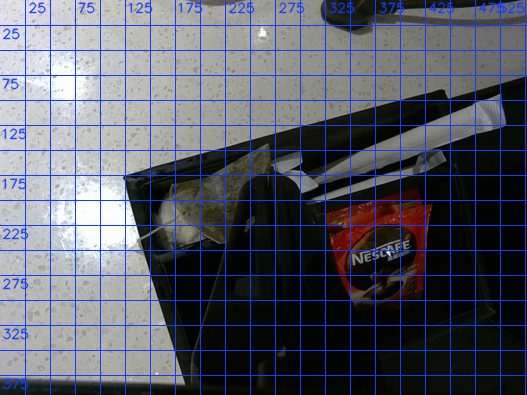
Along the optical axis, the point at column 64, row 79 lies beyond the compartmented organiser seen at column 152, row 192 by 8.6cm.
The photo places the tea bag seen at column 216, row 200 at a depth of 14.7cm.
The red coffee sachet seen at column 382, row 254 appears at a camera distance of 20.3cm.
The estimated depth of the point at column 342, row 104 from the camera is 27.7cm.
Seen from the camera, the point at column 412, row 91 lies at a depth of 28.9cm.
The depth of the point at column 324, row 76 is 27.8cm.
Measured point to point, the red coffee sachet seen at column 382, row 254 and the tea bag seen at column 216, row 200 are 10.7cm apart.
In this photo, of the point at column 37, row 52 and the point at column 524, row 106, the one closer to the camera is the point at column 37, row 52.
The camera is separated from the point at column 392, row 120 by 17.9cm.
